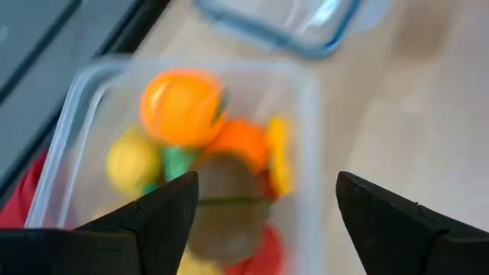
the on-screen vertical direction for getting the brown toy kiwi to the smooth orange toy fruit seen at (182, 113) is up
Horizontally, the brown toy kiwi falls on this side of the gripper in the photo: left
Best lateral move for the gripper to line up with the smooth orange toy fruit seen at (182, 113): left.
